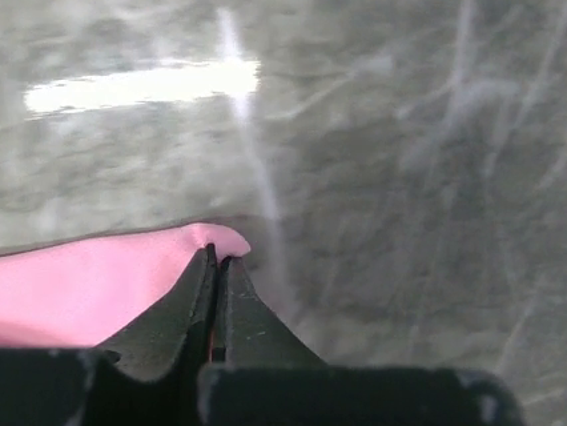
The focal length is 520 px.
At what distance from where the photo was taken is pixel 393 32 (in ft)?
0.456

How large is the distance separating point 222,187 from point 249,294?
0.170 feet

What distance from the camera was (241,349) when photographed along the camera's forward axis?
0.081 m

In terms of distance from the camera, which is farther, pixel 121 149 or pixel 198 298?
pixel 121 149

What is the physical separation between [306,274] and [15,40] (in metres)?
0.110

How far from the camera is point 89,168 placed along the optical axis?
0.500 ft

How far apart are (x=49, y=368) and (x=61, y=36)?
5.27 inches

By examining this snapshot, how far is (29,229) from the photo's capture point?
159 millimetres

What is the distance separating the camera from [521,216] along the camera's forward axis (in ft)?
0.497

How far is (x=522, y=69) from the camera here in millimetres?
141

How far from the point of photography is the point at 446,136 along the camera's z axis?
0.146m

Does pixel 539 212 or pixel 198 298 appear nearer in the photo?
pixel 198 298

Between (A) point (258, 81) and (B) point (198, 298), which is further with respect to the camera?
(A) point (258, 81)

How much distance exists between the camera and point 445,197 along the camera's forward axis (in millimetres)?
151

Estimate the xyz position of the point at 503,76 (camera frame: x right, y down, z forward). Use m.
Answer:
(0.058, -0.036, 0.141)

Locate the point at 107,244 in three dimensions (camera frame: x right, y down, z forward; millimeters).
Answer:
(-55, 10, 158)

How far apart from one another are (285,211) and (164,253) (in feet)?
0.130

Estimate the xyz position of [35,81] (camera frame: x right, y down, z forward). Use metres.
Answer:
(-0.073, -0.038, 0.146)

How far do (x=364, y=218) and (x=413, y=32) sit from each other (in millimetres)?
53

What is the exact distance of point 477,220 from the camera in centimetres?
15.2

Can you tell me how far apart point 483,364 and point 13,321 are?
0.151m
